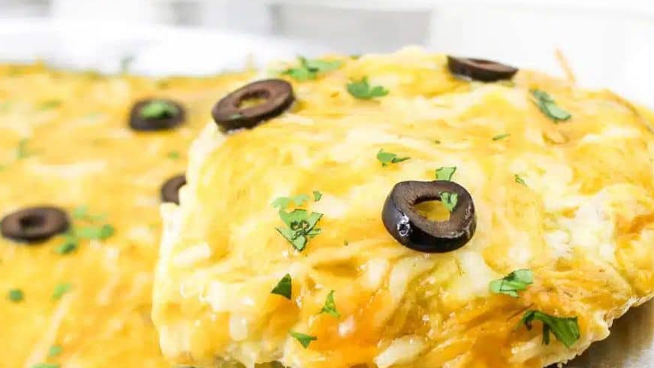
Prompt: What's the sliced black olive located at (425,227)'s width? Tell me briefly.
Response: About 1.5 centimeters, judging by the image.

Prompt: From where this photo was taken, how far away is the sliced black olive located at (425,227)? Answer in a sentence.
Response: I'd say 20.5 centimeters.

